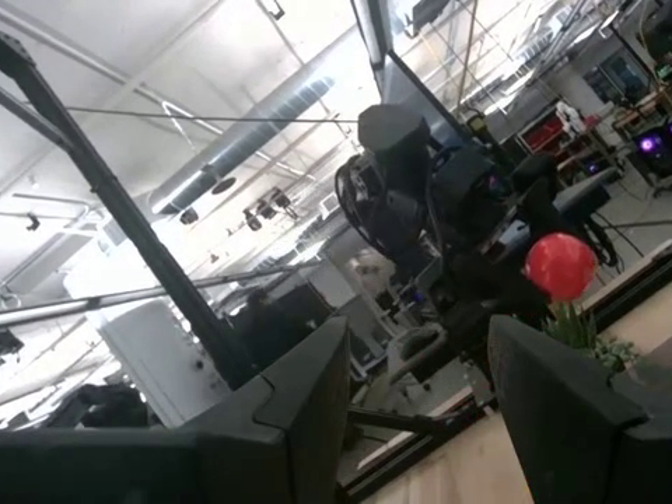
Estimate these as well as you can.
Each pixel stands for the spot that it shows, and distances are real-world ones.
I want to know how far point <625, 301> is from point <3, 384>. 16.7 feet
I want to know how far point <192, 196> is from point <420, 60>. 8.6 feet
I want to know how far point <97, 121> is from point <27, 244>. 4.3 feet
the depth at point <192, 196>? 12.9 feet
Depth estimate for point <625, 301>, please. 2.2 feet
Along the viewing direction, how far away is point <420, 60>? 15.0 feet
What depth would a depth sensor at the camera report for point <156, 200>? 12.7 feet
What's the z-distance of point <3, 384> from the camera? 14.1 feet
